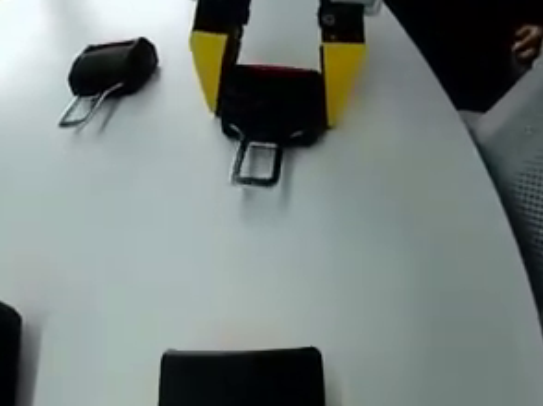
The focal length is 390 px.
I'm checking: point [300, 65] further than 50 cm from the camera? no
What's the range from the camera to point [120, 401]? 11.8 cm
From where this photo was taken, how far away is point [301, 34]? 27.6 cm
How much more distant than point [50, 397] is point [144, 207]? 5.4 cm
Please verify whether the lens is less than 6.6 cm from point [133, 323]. no
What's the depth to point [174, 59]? 25.2 cm
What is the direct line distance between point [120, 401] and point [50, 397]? 3.0 cm
